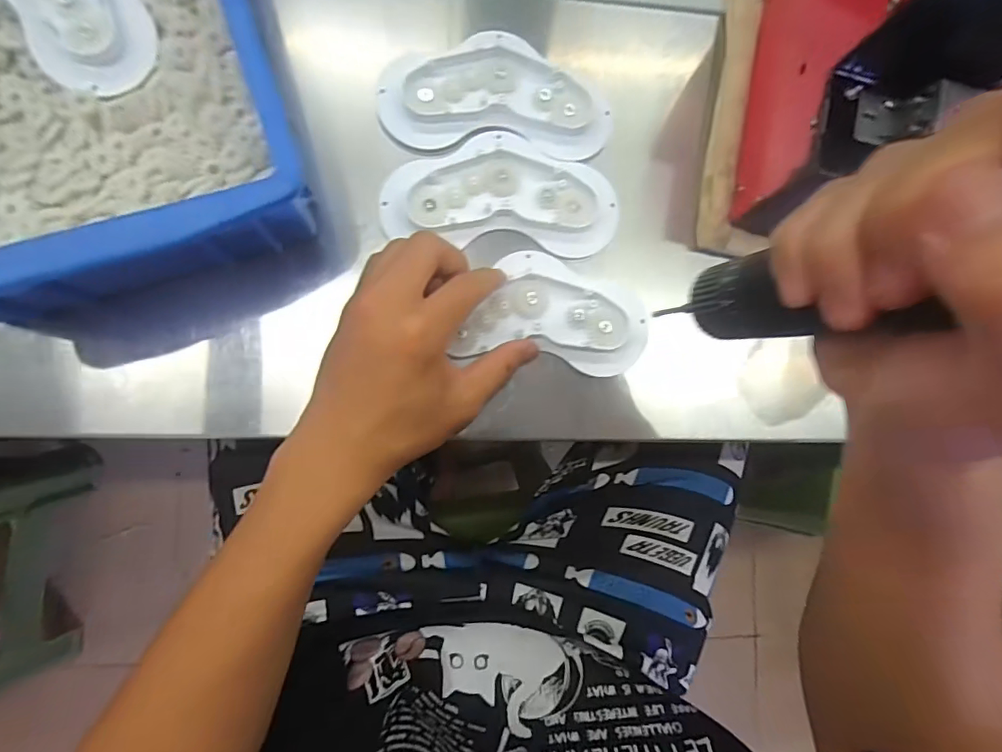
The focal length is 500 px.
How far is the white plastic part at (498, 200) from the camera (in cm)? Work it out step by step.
Opposite edges: (381, 188), (619, 213)
Physical span ≈ 15.3 cm
Span in pixels = sqrt((619 - 381)^2 + (213 - 188)^2) = 239 px
Depth = focal length * physical span / span in pixels = 500 * 15.3 / 239 = 32.0 cm
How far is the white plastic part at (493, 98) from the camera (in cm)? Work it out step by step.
Opposite edges: (376, 96), (609, 108)
Physical span ≈ 15.0 cm
Span in pixels = sqrt((609 - 376)^2 + (108 - 96)^2) = 233 px
Depth = focal length * physical span / span in pixels = 500 * 15.0 / 233 = 32.2 cm
